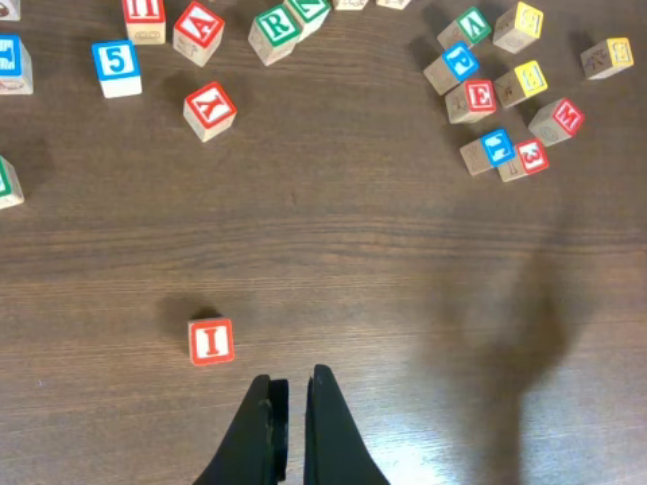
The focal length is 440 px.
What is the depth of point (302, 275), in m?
0.377
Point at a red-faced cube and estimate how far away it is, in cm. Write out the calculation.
Location: (209, 332)
Edge pixels: (209, 320), (213, 363)
Apparent span = sqrt((213 - 209)^2 + (363 - 320)^2) = 43 px
Actual span ≈ 3.2 cm
Distance from the camera = focal length * actual span / apparent span = 440 * 3.2 / 43 = 32.7 cm
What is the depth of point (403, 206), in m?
0.409
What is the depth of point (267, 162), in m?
0.380
